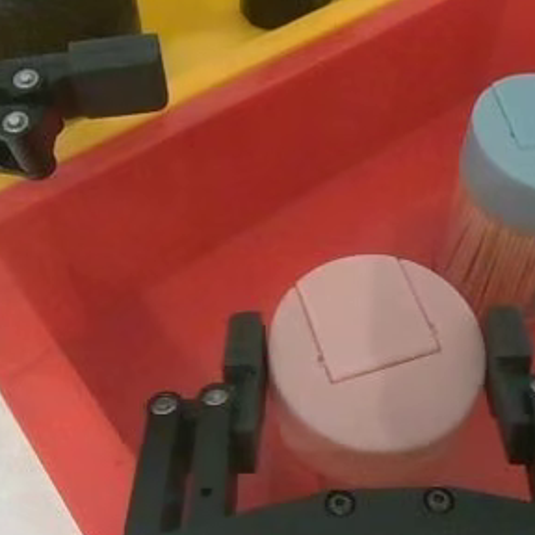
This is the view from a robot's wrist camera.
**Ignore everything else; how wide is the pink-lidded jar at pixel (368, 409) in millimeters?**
43

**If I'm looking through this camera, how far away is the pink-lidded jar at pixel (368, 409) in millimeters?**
139

